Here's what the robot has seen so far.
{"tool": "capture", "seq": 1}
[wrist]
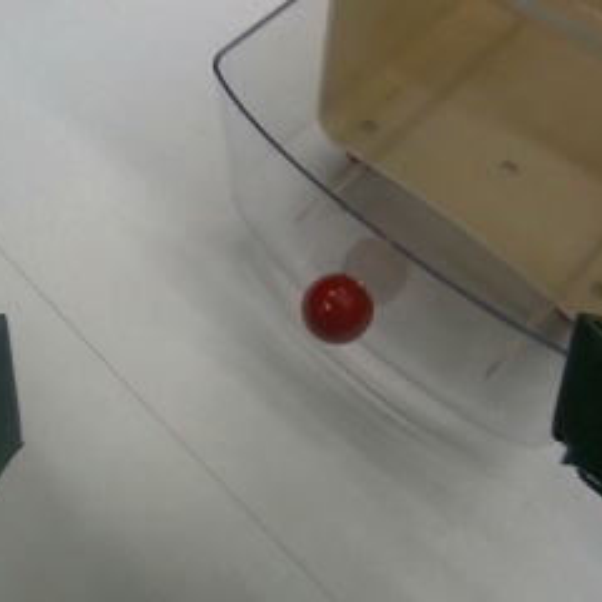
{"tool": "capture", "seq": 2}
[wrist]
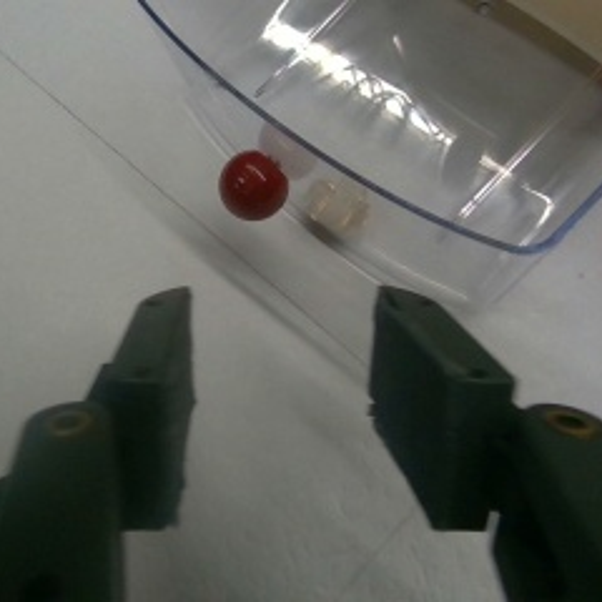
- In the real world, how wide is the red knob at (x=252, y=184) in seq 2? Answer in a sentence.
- The red knob at (x=252, y=184) in seq 2 measures 17 millimetres across.
